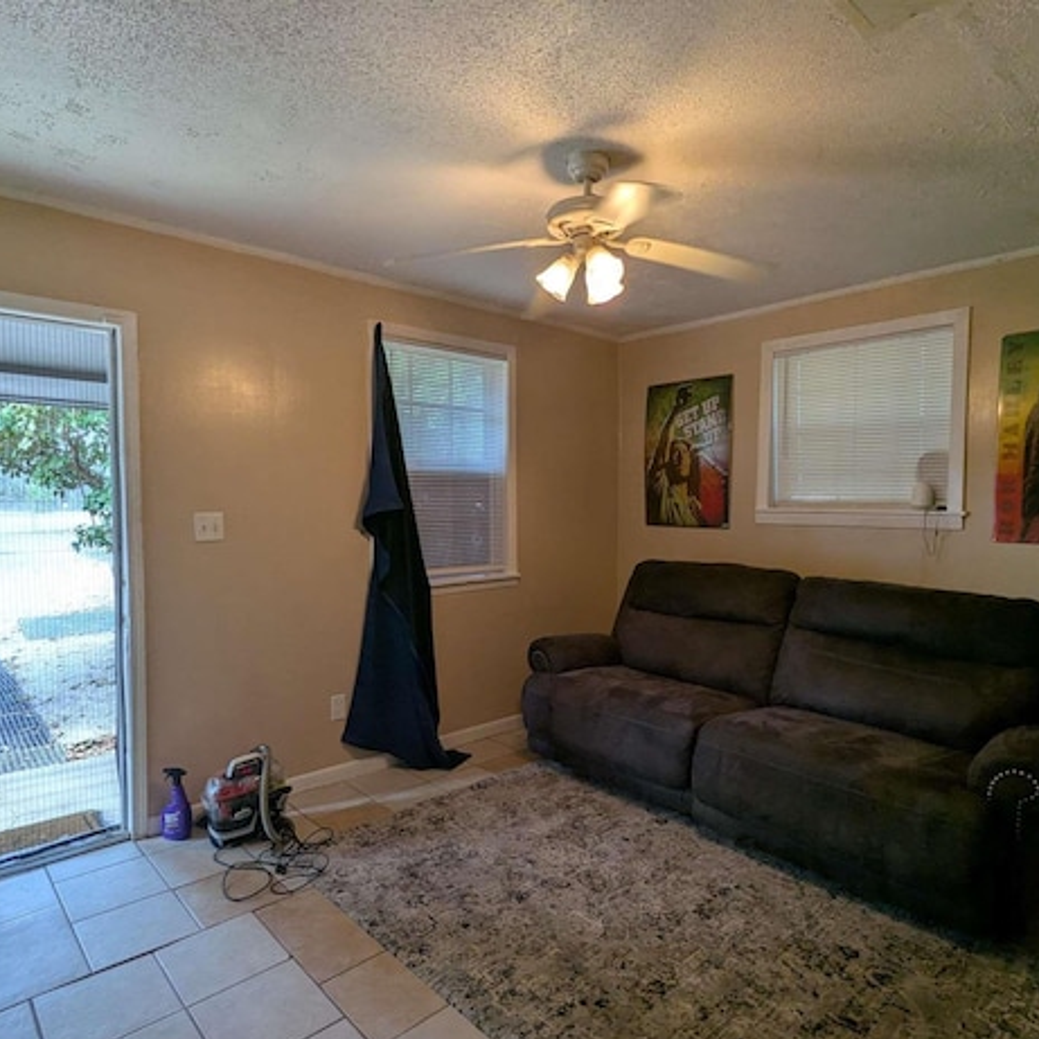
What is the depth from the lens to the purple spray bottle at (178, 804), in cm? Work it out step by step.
Edge pixels: (177, 766), (177, 841)
Real size across the view: about 29.5 cm
Size in pixels = 841 - 766 = 75 px
Focal length: about 700 px
Depth = focal length * real size / size in pixels = 700 * 29.5 / 75 = 275.3 cm
